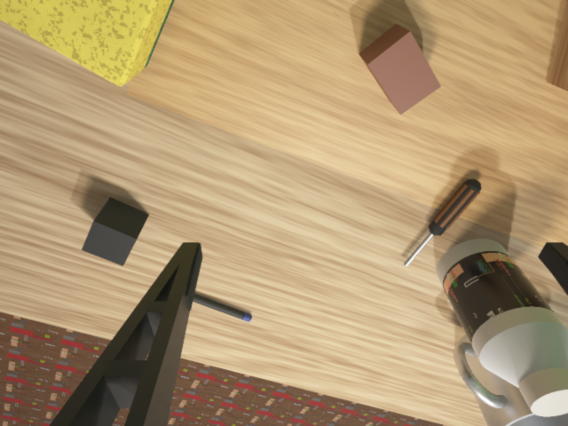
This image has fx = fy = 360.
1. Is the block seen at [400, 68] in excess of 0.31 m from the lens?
no
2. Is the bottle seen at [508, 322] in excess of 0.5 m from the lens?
no
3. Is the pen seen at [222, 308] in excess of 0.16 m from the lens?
yes
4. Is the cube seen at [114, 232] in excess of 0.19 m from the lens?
yes
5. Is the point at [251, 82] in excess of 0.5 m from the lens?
no
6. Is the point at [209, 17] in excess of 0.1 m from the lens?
yes
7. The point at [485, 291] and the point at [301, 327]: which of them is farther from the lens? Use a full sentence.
Between the point at [301, 327] and the point at [485, 291], the one that lies farther from the camera is the point at [301, 327].
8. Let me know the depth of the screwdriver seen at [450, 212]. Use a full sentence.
Seen from the camera, the screwdriver seen at [450, 212] lies at a depth of 0.259 m.
